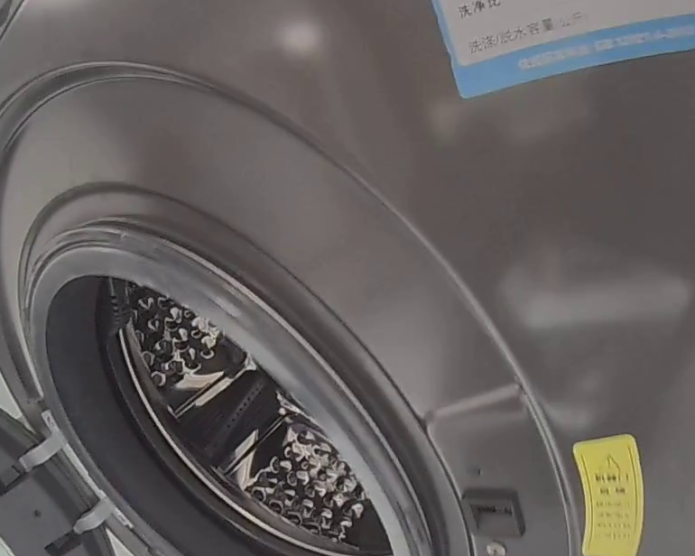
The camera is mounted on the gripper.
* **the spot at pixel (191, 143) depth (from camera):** 15.8 cm.
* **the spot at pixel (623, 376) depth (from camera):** 10.5 cm.
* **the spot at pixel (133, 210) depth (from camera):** 19.4 cm.
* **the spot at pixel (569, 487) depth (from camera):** 12.4 cm.
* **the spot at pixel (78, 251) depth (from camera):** 21.8 cm.
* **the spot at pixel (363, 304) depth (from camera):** 14.9 cm.
